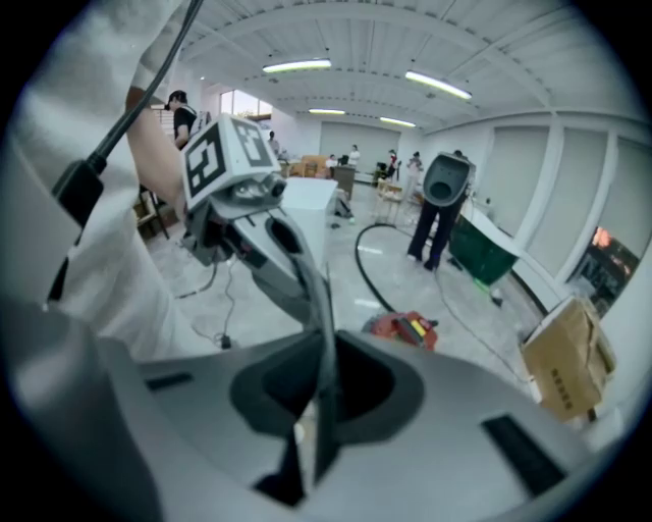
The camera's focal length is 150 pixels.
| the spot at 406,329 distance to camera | 0.440m |
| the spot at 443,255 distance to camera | 1.829m |
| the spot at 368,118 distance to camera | 4.605m |
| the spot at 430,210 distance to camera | 1.310m |
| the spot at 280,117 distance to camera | 4.979m |
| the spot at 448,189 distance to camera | 1.003m |
